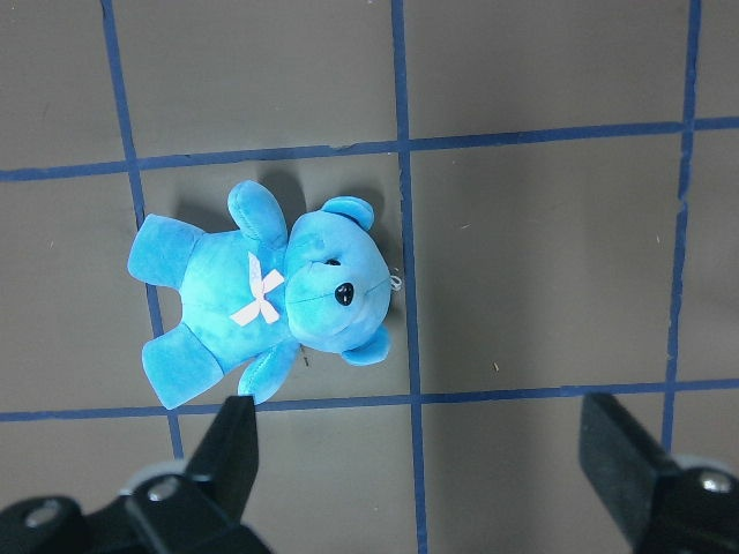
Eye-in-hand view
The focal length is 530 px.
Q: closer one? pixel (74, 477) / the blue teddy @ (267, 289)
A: The blue teddy @ (267, 289) is nearer.
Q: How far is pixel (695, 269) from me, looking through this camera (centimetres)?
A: 47.2 cm from the camera.
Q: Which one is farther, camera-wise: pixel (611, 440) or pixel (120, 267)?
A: It's pixel (120, 267).
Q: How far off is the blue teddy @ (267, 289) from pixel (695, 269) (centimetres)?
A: Roughly 37.3 cm in a straight line.
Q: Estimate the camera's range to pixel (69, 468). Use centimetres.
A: It's about 52.1 cm away.
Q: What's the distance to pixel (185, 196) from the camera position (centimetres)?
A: 47.2 cm, roughly.
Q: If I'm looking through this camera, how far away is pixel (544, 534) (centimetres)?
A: Around 51.7 cm.
